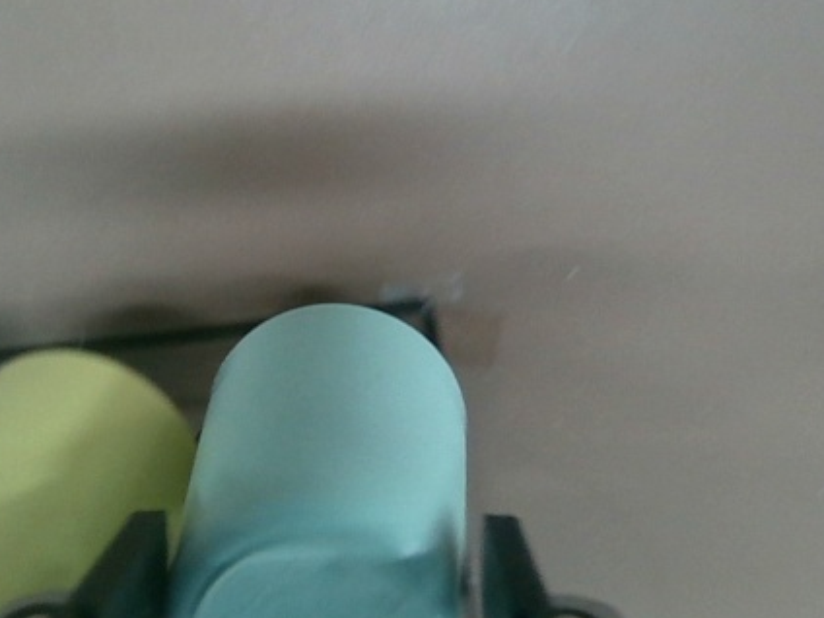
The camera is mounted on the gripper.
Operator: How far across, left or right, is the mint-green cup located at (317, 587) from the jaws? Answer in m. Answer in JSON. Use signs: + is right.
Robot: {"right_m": -0.001}
